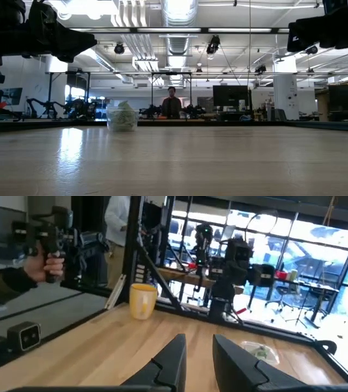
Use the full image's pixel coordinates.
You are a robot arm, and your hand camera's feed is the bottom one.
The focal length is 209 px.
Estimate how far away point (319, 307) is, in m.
3.839
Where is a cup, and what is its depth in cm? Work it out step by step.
Pixel: (143, 300)
Edge pixels: (143, 283), (143, 319)
Apparent span = 319 − 283 = 36 px
Real span ≈ 11.8 cm
Depth = focal length × real span ÷ apparent span = 209 × 11.8 ÷ 36 = 68.5 cm
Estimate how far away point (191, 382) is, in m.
0.423
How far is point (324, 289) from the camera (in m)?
3.753
